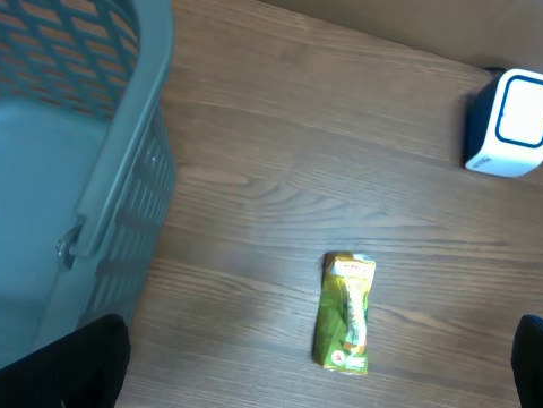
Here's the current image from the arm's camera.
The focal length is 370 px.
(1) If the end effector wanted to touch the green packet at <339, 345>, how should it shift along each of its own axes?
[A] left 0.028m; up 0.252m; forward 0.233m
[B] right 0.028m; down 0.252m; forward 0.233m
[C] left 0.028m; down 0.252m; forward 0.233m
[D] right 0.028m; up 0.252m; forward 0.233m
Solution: [B] right 0.028m; down 0.252m; forward 0.233m
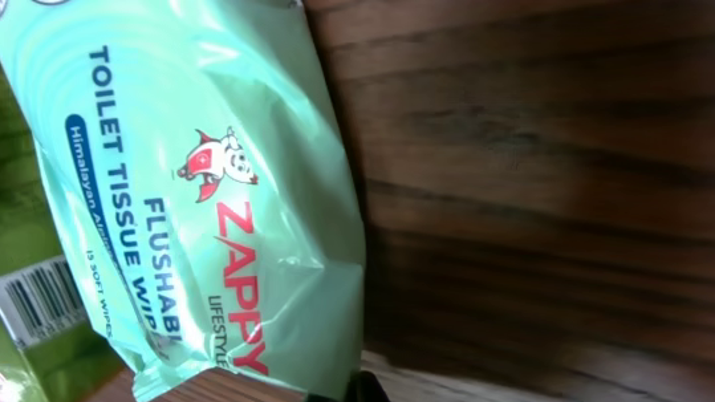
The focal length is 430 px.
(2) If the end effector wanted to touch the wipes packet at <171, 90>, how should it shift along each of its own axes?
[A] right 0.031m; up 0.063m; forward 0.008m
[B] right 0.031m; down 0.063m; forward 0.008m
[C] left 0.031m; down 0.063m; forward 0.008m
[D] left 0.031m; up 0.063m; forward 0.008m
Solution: [D] left 0.031m; up 0.063m; forward 0.008m
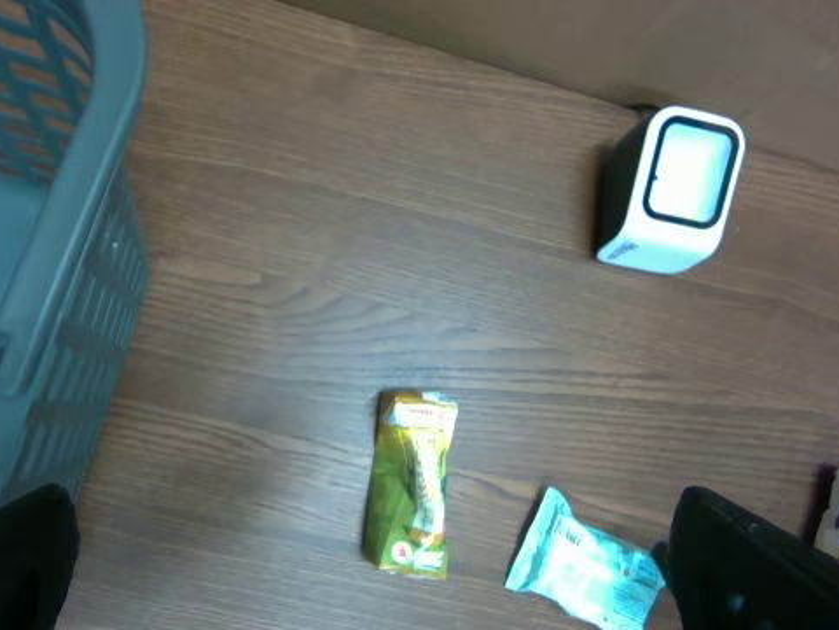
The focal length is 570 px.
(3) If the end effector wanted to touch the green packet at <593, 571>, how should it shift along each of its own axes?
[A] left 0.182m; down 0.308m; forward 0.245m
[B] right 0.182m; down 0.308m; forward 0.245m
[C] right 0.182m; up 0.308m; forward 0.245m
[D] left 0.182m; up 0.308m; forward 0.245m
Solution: [B] right 0.182m; down 0.308m; forward 0.245m
